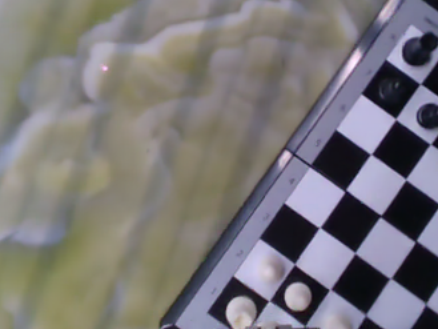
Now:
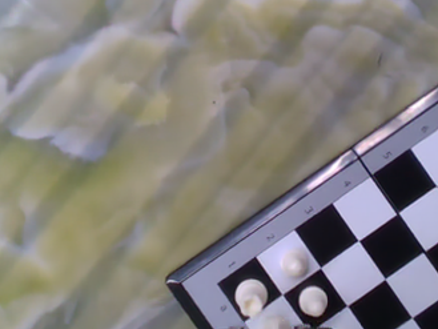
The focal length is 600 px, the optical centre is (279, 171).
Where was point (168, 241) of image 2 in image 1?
[151, 290]
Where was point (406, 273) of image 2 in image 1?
[372, 241]
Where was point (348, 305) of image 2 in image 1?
[330, 289]
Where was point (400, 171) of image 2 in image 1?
[334, 152]
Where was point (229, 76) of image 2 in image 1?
[155, 122]
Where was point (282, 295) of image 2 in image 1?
[269, 301]
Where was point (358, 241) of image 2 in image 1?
[320, 228]
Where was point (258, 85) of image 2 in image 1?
[184, 121]
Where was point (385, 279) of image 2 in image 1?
[355, 253]
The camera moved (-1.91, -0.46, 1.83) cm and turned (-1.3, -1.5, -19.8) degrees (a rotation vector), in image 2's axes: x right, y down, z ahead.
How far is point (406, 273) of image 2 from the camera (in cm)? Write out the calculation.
Match in image 1: (372, 241)
Lens distortion: small
With the camera's turn undone = (372, 241) rotated by (1.3, 1.5, 19.8) degrees = (361, 258)
Shift in x = 361 - 406 = -45 px
Pixels from centre = 361 - 279 = 82 px
Depth = (focal length · move right - pixels from centre · move ahead) / shift = (600 · (-1.91) - 82 · 1.83) / (-45) = (-1146 - 150.06) / (-45) = -1296.06 / (-45) = 28.8 cm
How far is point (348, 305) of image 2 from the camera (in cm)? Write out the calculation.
Match in image 1: (330, 289)
Lens distortion: small
With the camera's turn undone = (330, 289) rotated by (1.3, 1.5, 19.8) degrees = (305, 288)
Shift in x = 305 - 348 = -43 px
Pixels from centre = 305 - 279 = 26 px
Depth = (focal length · move right - pixels from centre · move ahead) / shift = (600 · (-1.91) - 26 · 1.83) / (-43) = (-1146 - 47.58) / (-43) = -1193.58 / (-43) = 27.8 cm
